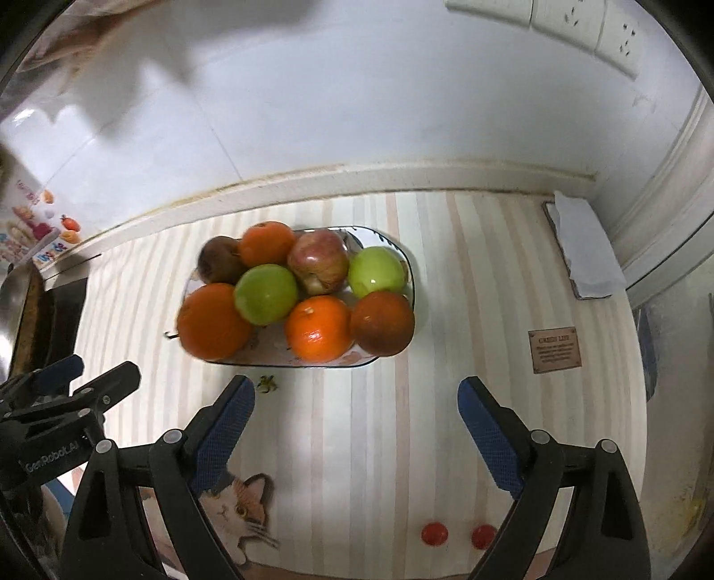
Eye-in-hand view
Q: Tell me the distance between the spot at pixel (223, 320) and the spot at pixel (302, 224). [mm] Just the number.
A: 169
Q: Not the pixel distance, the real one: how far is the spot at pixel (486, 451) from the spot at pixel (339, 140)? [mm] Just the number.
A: 322
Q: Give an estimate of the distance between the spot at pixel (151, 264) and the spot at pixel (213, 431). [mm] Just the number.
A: 419
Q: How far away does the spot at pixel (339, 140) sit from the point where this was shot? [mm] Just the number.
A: 282
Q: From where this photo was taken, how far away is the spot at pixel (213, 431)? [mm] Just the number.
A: 74
